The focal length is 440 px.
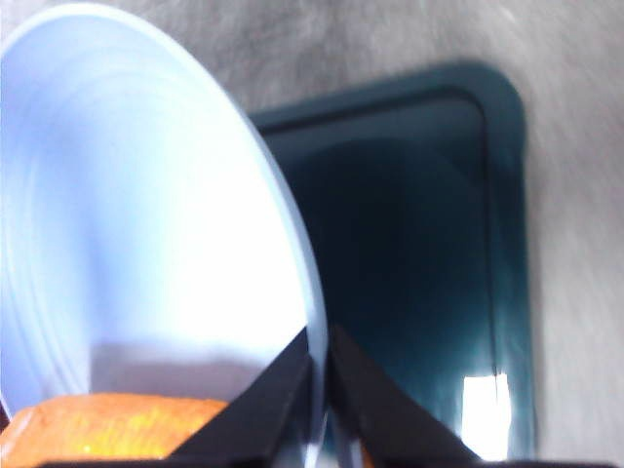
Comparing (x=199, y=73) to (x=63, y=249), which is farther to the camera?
(x=63, y=249)

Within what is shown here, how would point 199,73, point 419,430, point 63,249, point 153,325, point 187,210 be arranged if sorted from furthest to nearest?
point 63,249 > point 153,325 > point 187,210 > point 199,73 > point 419,430

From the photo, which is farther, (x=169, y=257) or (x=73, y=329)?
(x=73, y=329)

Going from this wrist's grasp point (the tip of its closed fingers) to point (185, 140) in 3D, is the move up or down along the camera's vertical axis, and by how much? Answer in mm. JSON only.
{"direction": "up", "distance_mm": 59}

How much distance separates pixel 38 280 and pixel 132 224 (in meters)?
0.06

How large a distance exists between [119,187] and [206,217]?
51 millimetres

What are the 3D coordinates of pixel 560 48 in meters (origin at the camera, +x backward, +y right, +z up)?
(-0.160, 0.087, 0.067)

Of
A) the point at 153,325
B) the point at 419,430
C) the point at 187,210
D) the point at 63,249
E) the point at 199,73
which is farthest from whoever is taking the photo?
the point at 63,249

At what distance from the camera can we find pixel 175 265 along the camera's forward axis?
160mm

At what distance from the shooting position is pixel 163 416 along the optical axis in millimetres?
157

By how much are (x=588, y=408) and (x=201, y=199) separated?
0.15 m

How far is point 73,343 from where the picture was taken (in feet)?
0.63

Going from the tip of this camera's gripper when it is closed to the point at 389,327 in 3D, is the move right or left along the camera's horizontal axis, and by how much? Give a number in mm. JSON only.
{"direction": "right", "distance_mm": 29}

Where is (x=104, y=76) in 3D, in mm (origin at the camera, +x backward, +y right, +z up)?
(-148, -72, 52)

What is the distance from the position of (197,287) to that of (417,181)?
0.10 m

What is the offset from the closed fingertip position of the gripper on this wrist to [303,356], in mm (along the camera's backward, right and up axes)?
(24, -5, 2)

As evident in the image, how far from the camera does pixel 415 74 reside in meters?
0.18

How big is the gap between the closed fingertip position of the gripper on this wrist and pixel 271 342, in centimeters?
1.9

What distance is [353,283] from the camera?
201mm

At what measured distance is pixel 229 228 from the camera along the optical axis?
0.14 metres

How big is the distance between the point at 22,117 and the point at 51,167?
0.071ft

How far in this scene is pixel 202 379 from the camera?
6.15 inches

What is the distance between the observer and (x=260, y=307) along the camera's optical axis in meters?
0.14

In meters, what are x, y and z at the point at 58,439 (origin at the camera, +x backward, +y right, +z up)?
(-0.163, -0.097, -0.077)

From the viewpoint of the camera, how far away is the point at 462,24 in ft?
0.59

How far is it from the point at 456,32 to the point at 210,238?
130 millimetres
